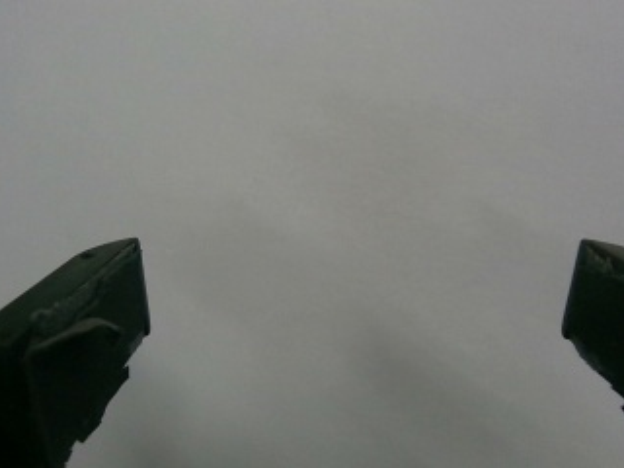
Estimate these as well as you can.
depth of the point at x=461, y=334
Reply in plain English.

155 millimetres, roughly.

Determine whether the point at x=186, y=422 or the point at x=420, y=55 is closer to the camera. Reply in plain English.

It looks like the point at x=186, y=422 is nearer.

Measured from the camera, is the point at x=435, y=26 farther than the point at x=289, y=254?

yes

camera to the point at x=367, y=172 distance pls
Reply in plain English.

185 millimetres, roughly.

